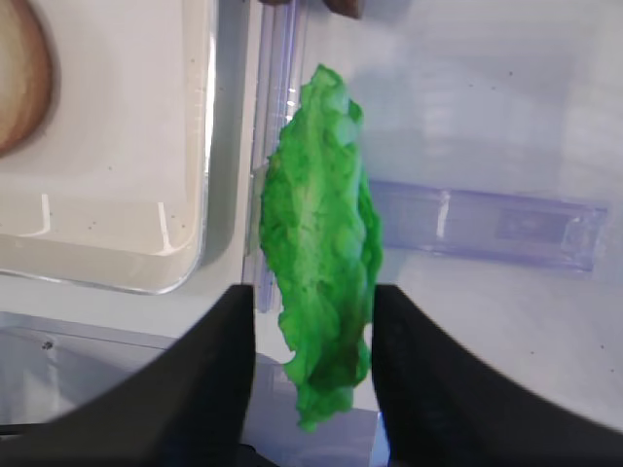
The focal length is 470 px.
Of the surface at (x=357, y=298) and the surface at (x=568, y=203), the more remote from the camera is the surface at (x=568, y=203).
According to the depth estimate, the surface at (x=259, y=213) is 239 millimetres from the camera.
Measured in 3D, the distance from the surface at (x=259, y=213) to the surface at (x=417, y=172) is 80 millimetres.
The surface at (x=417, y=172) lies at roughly 228 millimetres from the camera.
